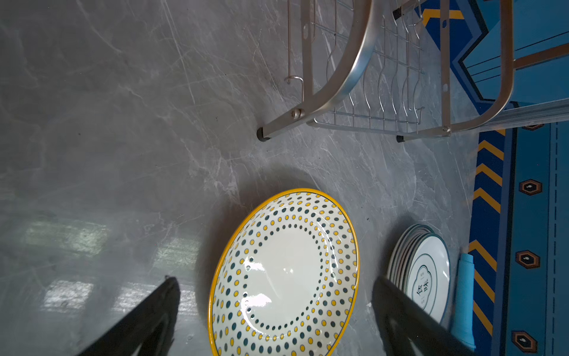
<question>Is the rack at (366,60) less than 10 cm from where the fingers end?
1: Yes
2: No</question>
<answer>2: No</answer>
<question>Along the approach direction, how far is the patterned plate at (283,293) past the fingertips?
1: 18.8 cm
2: 9.7 cm
3: 36.2 cm</question>
<answer>2: 9.7 cm</answer>
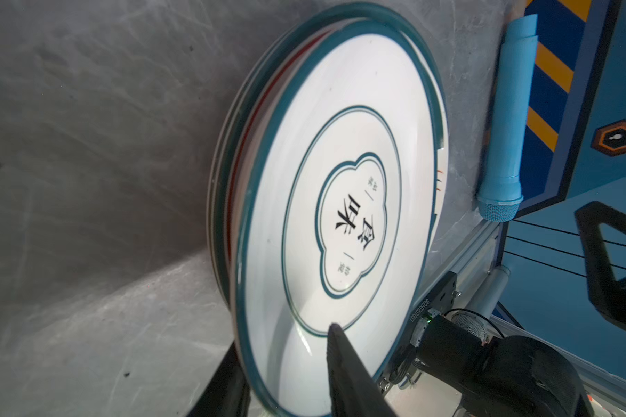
<question>Is the light blue cylinder at (500,194) less than 60 cm from where the fingers end?
1: No
2: Yes</question>
<answer>2: Yes</answer>
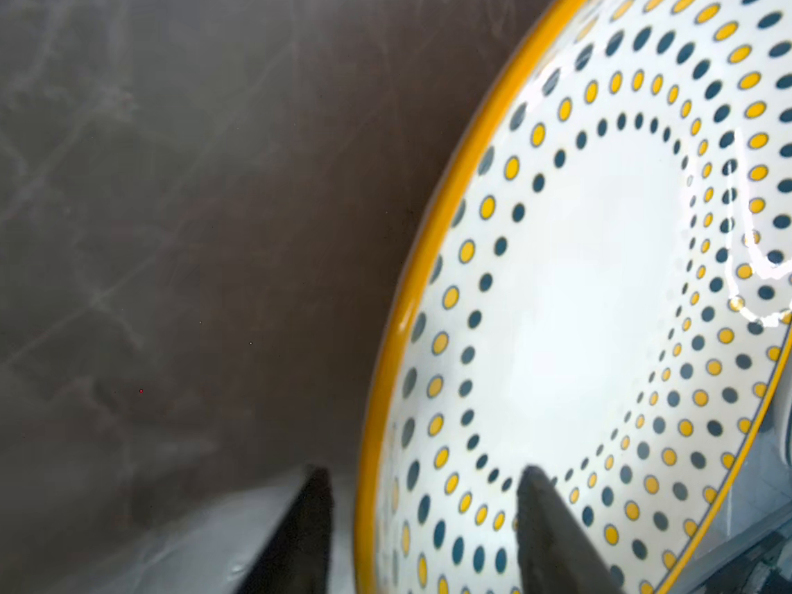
<question>Is the patterned plate at (603,286) less than 5 cm from where the fingers end?
1: No
2: Yes</question>
<answer>1: No</answer>
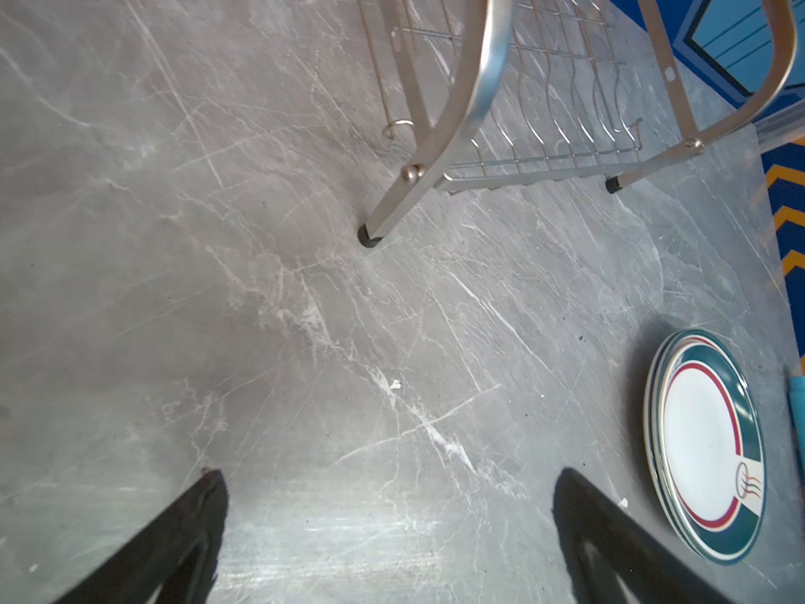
<question>Is the dish rack at (520,84) less than 60 cm from where the fingers end?
1: Yes
2: No</question>
<answer>1: Yes</answer>
